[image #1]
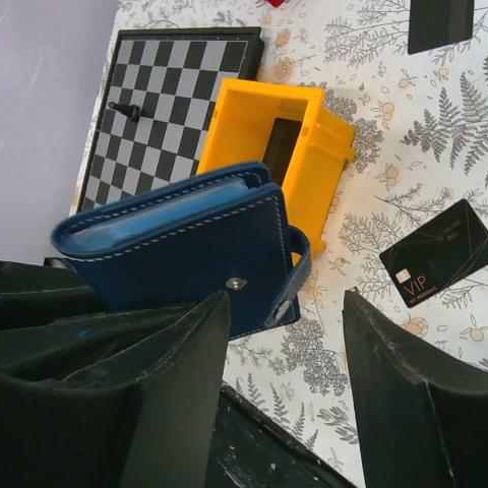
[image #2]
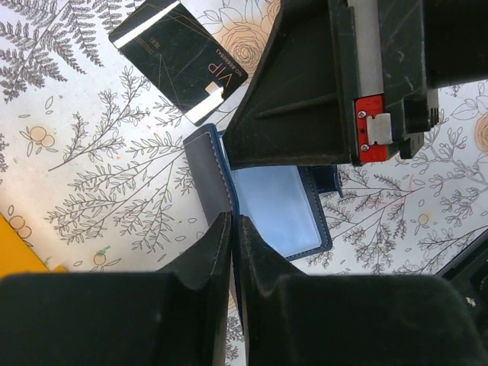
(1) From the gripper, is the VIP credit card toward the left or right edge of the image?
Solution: left
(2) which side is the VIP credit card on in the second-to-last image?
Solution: right
